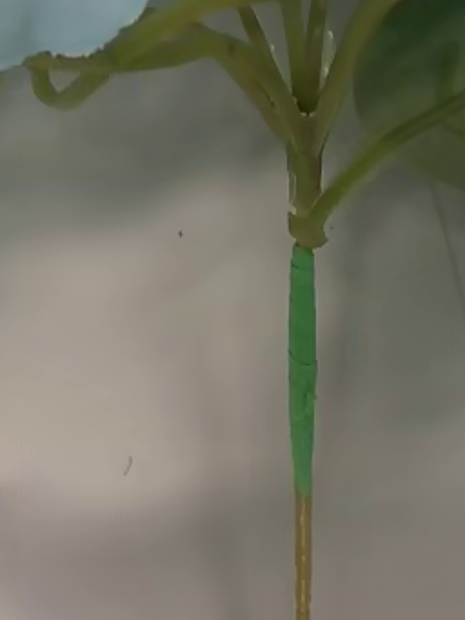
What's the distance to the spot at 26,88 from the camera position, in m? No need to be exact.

0.11 m.

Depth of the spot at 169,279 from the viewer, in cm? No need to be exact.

12 cm.

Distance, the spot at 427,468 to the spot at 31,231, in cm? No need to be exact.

9 cm.

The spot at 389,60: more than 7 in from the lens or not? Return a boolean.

False

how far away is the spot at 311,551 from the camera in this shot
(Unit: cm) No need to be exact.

15 cm.

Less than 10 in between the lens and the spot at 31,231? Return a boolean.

True

